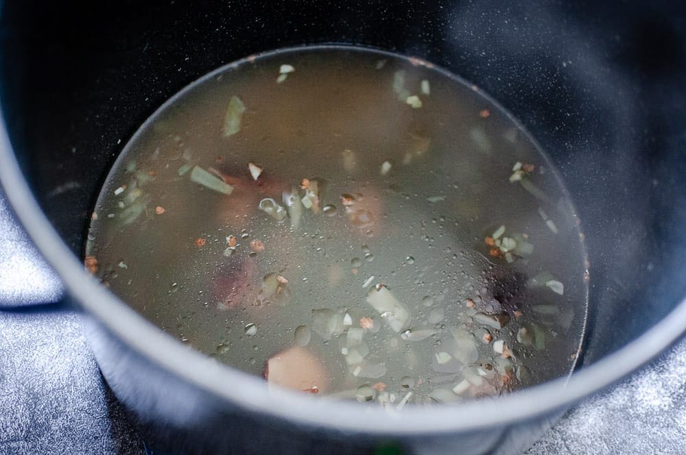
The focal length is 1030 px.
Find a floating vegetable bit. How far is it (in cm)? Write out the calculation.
Location: (388, 307)
Edge pixels: (372, 288), (404, 326)
Span in the image = √((404 − 372)² + (326 − 288)²) = 50 px
Actual span ≈ 2.1 cm
Depth = focal length × actual span / span in the image = 1030 × 2.1 / 50 = 43.3 cm
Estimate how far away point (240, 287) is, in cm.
43.5
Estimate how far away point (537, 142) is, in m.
0.495
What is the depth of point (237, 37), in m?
0.495
